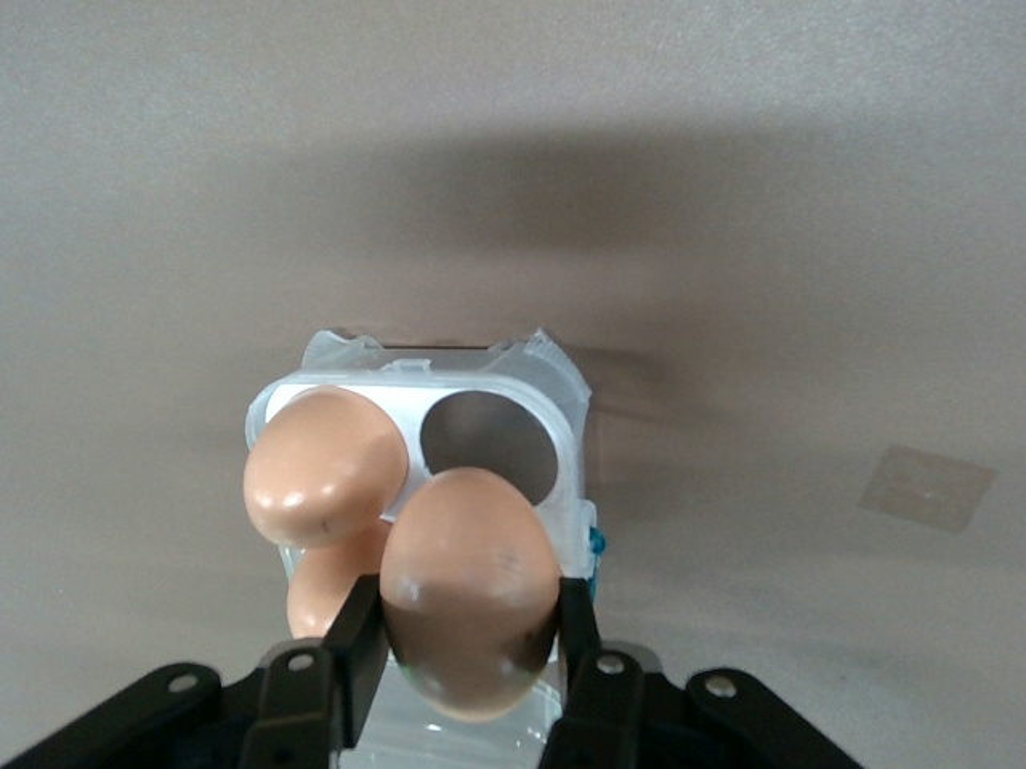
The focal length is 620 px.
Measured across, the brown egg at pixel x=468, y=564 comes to 4.0cm.
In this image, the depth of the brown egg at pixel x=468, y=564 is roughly 13.5cm.
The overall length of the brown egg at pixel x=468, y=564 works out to 5.6cm.
